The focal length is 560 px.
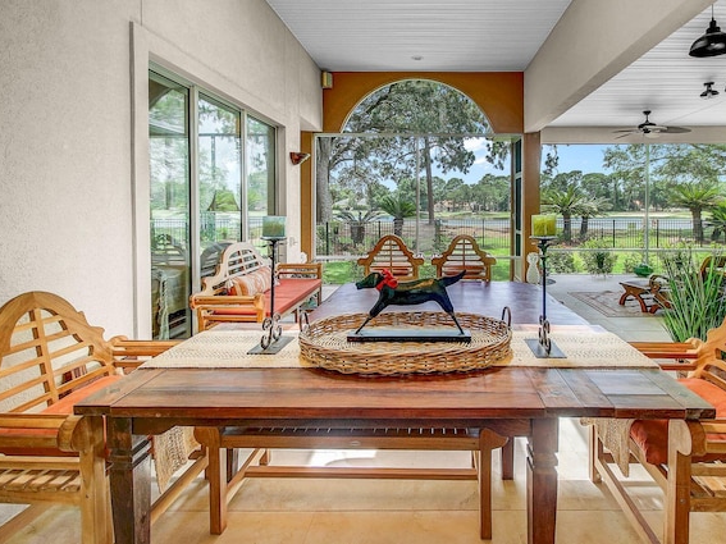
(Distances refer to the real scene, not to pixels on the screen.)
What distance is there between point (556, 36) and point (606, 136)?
4210 mm

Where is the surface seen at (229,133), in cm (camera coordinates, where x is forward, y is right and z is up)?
(461, -108, 113)

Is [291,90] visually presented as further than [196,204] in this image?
Yes

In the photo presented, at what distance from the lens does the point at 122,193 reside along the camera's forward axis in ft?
9.27

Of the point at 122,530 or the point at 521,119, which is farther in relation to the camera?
the point at 521,119

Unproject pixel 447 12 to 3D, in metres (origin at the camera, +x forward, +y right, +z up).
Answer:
(5.21, 0.78, 2.41)

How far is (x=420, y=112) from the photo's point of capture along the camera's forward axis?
24.0 ft

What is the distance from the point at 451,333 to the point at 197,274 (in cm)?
254

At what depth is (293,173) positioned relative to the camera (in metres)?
6.26

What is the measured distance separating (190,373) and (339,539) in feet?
2.68

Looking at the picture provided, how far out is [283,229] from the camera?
2.04 metres

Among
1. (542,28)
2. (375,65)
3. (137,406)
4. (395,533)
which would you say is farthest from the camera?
(375,65)

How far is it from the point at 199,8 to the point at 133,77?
3.33 ft

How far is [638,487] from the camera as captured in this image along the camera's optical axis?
2.27 metres

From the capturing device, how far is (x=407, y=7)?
200 inches

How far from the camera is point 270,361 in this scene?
1719 millimetres

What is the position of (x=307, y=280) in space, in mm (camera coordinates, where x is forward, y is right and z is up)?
(5177, -504, -82)

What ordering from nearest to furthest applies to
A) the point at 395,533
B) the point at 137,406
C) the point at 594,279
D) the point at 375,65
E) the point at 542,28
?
the point at 137,406 → the point at 395,533 → the point at 542,28 → the point at 375,65 → the point at 594,279

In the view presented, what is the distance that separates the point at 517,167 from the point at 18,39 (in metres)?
6.35

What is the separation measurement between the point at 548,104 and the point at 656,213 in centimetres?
468

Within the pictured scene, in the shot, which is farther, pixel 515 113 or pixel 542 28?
pixel 515 113

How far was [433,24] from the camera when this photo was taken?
5532 mm

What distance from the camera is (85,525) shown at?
1521 millimetres
